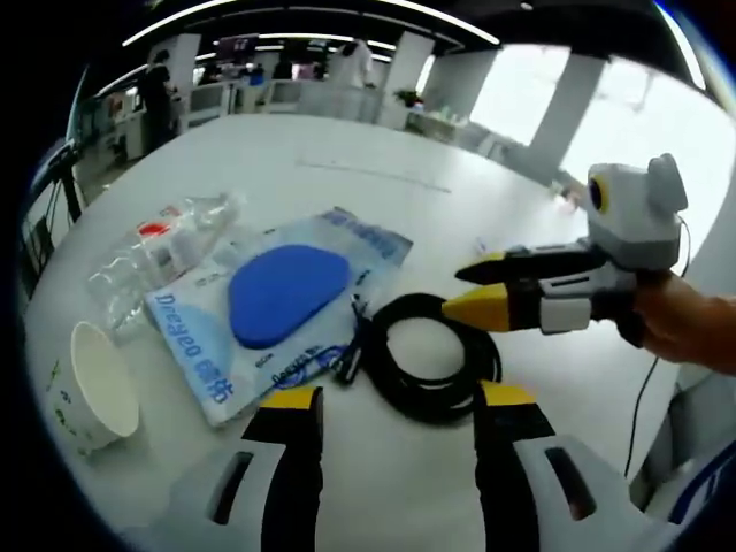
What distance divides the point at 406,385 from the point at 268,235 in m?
0.174

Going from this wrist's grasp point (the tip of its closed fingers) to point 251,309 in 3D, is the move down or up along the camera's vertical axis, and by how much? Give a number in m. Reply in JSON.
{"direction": "up", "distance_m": 0.032}

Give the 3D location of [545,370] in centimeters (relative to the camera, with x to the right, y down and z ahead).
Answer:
(15.4, 8.7, 19.9)

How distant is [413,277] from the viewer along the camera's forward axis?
0.780 feet

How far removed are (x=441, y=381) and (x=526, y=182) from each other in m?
1.105

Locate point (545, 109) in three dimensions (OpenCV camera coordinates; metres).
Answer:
(1.890, -2.138, 1.978)

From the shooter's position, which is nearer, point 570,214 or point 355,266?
point 355,266

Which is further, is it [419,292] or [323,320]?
[419,292]

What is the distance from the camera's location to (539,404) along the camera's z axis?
0.557 ft

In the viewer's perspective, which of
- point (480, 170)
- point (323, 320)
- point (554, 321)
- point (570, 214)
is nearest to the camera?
point (554, 321)

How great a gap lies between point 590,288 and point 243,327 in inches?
8.60

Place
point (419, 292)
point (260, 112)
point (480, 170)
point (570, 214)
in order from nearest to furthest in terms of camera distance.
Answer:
point (419, 292), point (480, 170), point (570, 214), point (260, 112)

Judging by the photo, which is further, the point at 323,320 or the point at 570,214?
the point at 570,214

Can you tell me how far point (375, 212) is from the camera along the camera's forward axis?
1.010 feet

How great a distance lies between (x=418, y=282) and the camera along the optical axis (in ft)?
0.773

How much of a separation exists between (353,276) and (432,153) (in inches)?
25.29

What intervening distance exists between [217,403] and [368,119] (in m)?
1.330

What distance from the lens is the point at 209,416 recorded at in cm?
8.9

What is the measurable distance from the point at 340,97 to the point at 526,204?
1.023m

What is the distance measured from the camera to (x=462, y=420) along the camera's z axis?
0.486 feet

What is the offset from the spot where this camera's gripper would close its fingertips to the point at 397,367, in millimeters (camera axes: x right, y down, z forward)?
(6, 5, 31)

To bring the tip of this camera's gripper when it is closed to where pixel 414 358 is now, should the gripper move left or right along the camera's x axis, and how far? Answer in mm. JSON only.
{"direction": "right", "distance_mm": 19}

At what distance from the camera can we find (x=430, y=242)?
0.293m

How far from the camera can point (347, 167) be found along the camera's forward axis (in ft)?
1.312

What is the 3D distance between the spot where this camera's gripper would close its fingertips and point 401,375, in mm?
30

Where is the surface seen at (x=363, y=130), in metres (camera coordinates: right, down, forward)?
(-0.093, -0.509, 0.694)

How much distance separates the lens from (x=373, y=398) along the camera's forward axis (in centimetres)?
14.5
